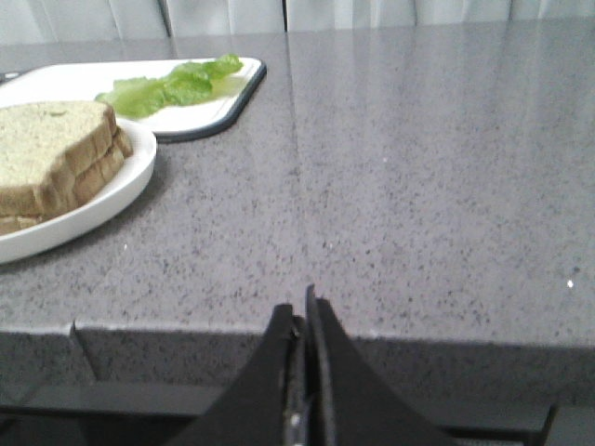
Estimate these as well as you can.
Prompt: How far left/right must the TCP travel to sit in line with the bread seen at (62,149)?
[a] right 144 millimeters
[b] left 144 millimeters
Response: b

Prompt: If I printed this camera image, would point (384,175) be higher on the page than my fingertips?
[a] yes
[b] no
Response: a

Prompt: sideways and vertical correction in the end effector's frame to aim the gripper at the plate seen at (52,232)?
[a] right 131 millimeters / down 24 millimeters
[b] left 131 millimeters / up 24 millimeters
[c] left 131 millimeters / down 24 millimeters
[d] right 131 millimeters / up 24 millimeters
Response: c

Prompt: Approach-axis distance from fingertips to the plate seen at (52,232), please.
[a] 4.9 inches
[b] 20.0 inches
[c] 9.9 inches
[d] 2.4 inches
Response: a

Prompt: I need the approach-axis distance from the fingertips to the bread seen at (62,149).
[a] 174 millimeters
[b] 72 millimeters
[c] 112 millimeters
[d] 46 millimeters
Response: a

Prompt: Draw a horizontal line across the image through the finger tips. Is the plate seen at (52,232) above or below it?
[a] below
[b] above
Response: b

